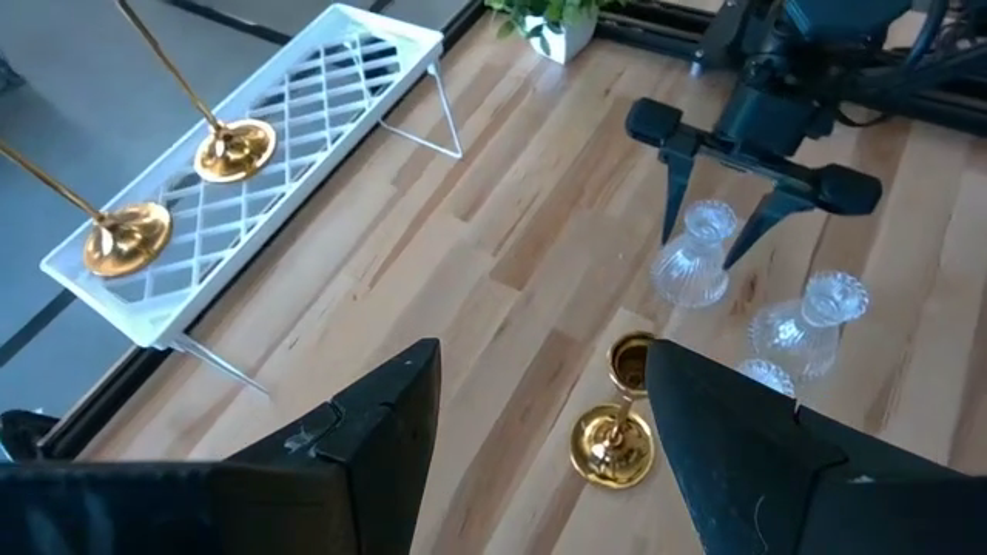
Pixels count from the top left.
State the distance between the gripper fingertips and the gold candle stick holder @ (611, 440).
A. 13 in
B. 36 in
C. 21 in
-> A
